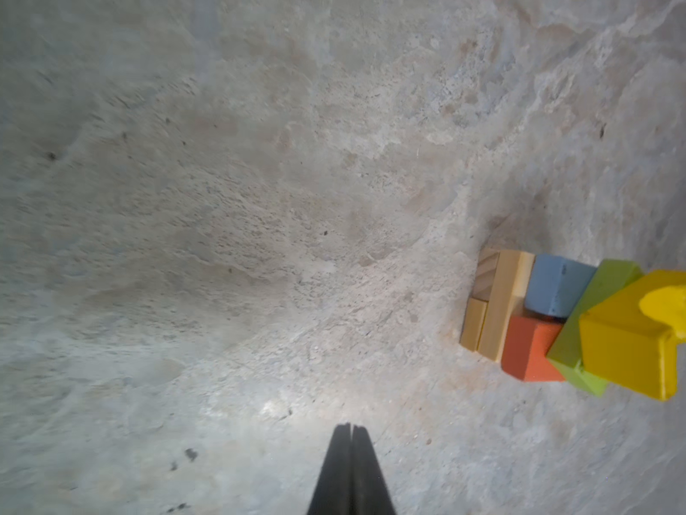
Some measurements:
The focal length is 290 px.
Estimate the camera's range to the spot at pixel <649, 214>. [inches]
Approximately 9.4 inches.

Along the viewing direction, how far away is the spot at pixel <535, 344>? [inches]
Approximately 5.7 inches.

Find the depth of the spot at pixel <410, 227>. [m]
Approximately 0.166 meters.

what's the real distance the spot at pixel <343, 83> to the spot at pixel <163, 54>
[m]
Approximately 0.077 meters.

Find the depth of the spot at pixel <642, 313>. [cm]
Approximately 11.9 centimeters.

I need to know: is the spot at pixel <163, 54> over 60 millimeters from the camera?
Yes.

